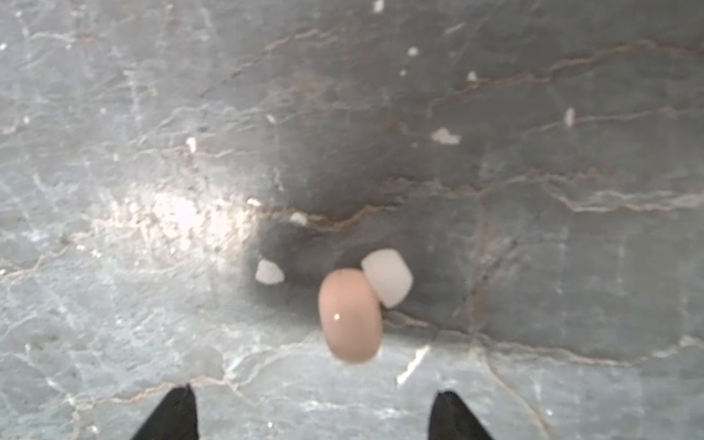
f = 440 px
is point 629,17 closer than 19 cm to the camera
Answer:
Yes.
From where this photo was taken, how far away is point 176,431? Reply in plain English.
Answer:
Maybe 8.8 cm.
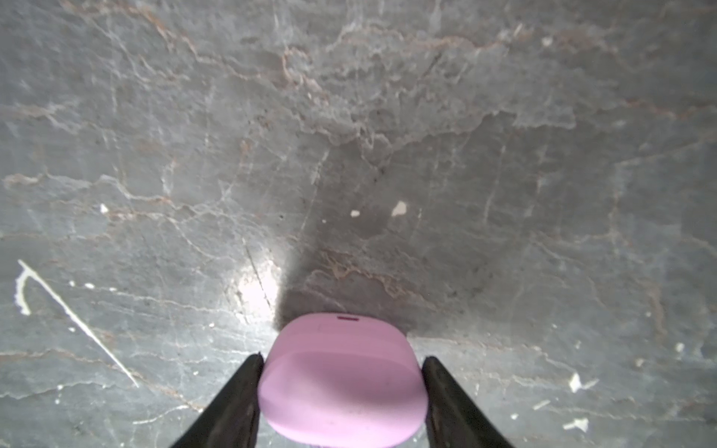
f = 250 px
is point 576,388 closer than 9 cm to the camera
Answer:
No.
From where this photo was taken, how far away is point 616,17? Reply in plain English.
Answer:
Maybe 7.6 cm.
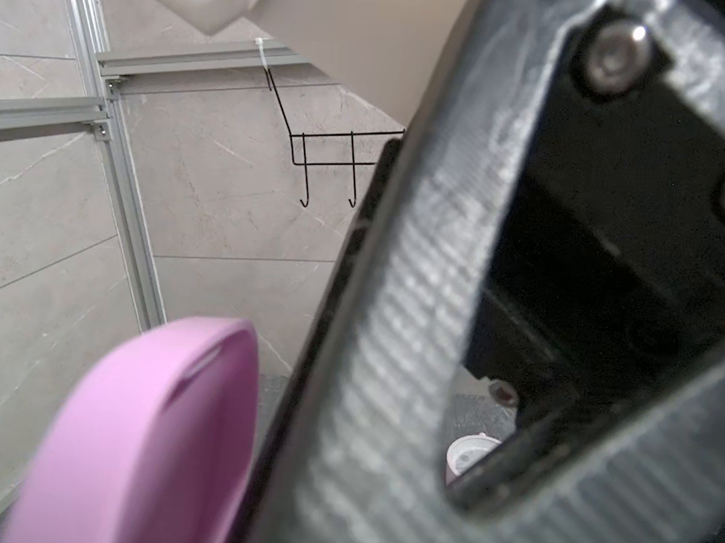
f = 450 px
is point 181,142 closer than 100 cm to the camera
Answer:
Yes.
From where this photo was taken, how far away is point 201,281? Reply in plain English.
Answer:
Maybe 81.7 cm.
